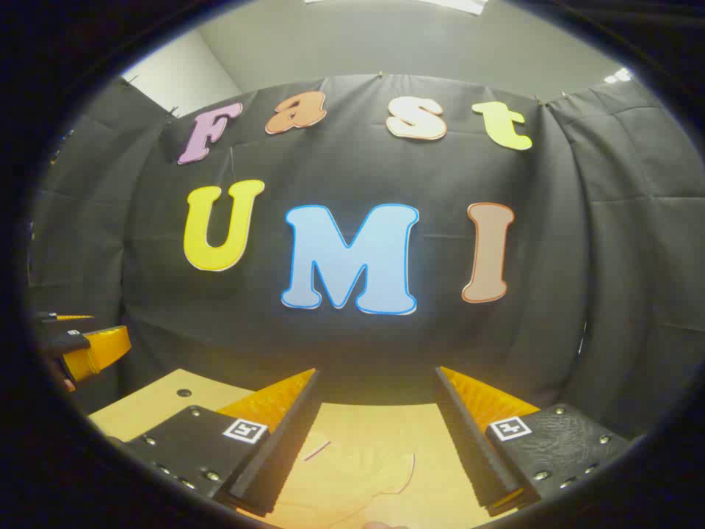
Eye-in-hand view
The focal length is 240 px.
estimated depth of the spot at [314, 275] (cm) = 59.6
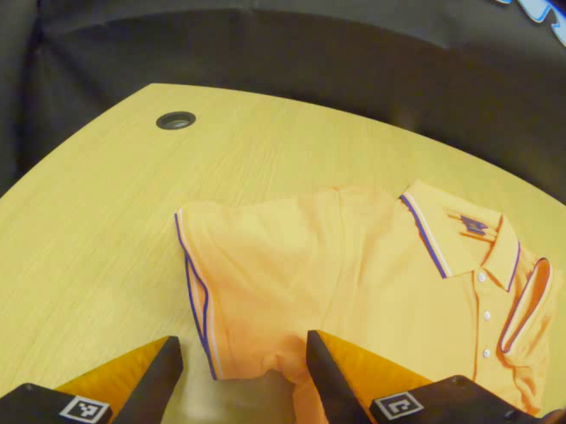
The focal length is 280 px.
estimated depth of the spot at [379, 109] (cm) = 43.3
